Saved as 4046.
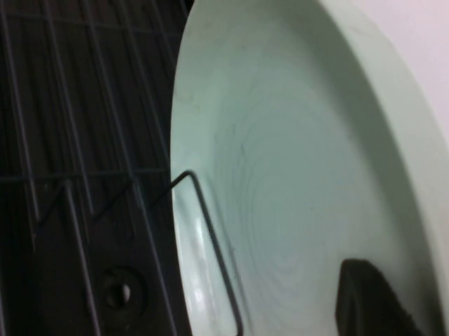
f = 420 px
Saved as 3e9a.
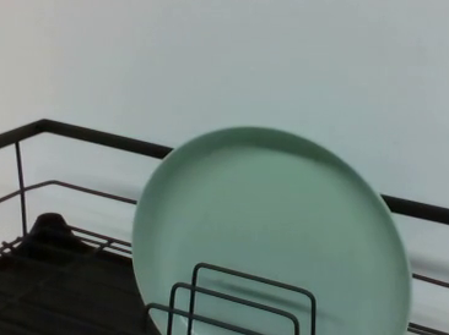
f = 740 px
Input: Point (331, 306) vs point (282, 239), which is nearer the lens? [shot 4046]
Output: That would be point (331, 306).
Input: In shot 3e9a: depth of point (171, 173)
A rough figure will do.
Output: Close to 44 centimetres.
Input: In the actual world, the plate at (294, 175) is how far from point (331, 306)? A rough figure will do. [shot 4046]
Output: Best guess: 5 centimetres.
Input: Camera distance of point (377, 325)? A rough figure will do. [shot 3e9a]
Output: Close to 42 centimetres.
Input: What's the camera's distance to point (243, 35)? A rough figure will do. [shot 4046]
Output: Maybe 17 centimetres.
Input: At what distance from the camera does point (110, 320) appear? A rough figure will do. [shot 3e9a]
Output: I'd say 53 centimetres.
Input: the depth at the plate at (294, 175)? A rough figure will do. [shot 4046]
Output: It's 17 centimetres away.
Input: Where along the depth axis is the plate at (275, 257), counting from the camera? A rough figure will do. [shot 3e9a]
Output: Approximately 44 centimetres.
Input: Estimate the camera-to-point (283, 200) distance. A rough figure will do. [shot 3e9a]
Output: That's 43 centimetres.
